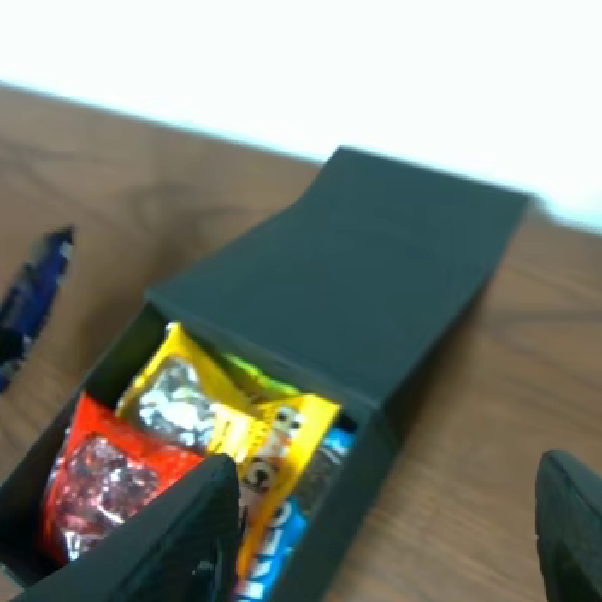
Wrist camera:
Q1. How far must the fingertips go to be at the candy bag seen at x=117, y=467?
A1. I'd put it at 30.5 cm.

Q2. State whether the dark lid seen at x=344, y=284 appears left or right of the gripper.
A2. My answer: left.

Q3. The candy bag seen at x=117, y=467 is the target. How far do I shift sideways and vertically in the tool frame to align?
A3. Go 16.4 cm left and 17.0 cm down.

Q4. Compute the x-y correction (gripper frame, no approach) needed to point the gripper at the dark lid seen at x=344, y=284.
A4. Go 2.9 cm left and 9.8 cm down.

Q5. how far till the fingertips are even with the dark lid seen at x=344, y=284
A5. 31.2 cm.

